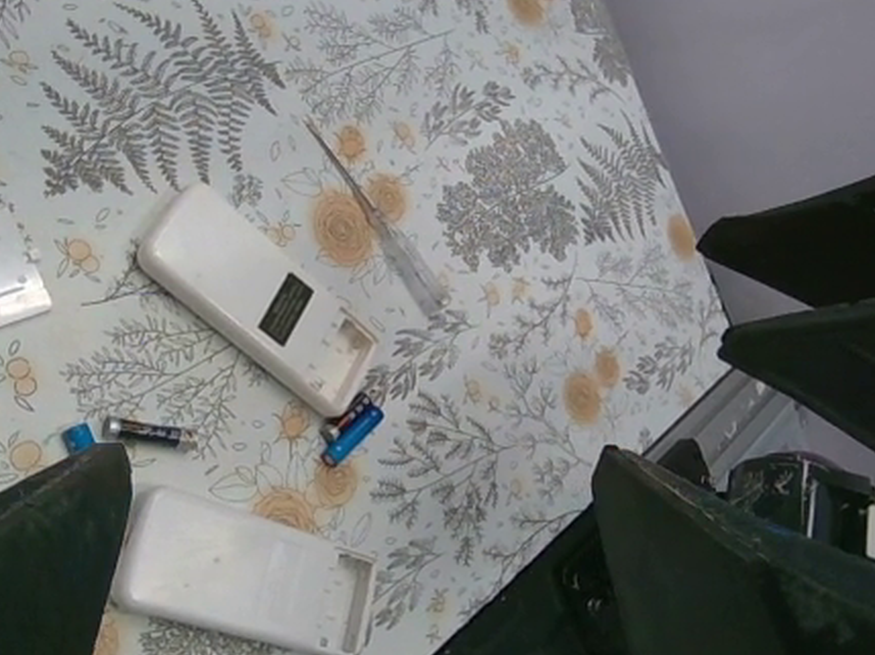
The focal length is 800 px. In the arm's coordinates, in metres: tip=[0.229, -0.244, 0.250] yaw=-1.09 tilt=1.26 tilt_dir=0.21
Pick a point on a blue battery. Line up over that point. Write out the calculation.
Blue battery: pixel (337, 451)
Where the gripper would land: (6, 534)
Error right in the image ≈ 0.154 m
Error up in the image ≈ 0.049 m
Image right, in the arm's axes = (cos(yaw), sin(yaw)) = (cos(-1.09), sin(-1.09)) = (0.462, -0.887)
Image up, in the arm's axes = (-sin(yaw), cos(yaw)) = (0.887, 0.462)
Move = error right × image right + error up × image up = 0.154 × (0.462, -0.887) + 0.049 × (0.887, 0.462) = (0.115, -0.114) m
Goal = tip + move = (0.229, -0.244) + (0.115, -0.114) = (0.344, -0.358) m
Distance to move = √(0.115² + (-0.114)²) = 0.162 m
Already lined up (within 0.02 m)? 0.162 ≥ 0.02, so no
